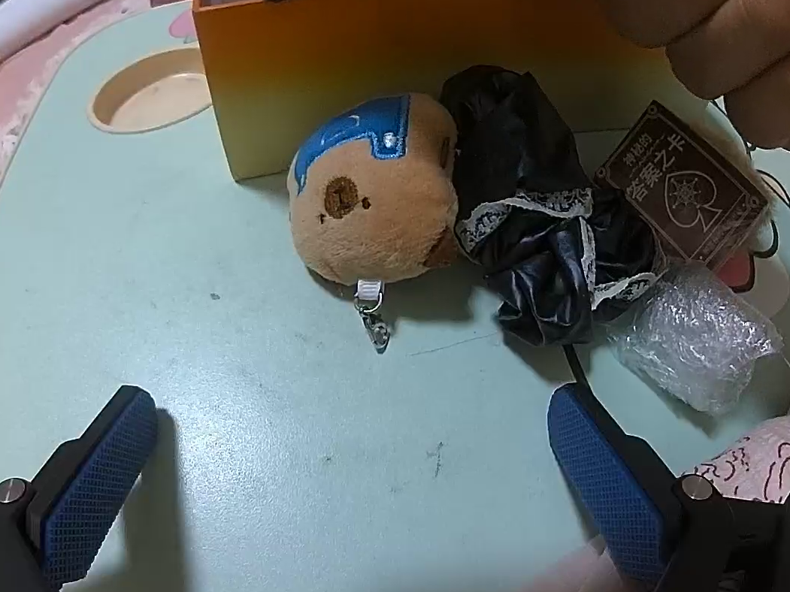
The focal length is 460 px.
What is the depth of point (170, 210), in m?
0.158
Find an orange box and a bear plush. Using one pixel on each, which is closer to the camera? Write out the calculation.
Orange box: at (288, 65), depth: about 13.2 cm
Bear plush: at (372, 177), depth: about 11.1 cm
Compare the depths: 11.1 < 13.2
Answer: bear plush
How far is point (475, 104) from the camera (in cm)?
12.2
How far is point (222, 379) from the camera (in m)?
0.121
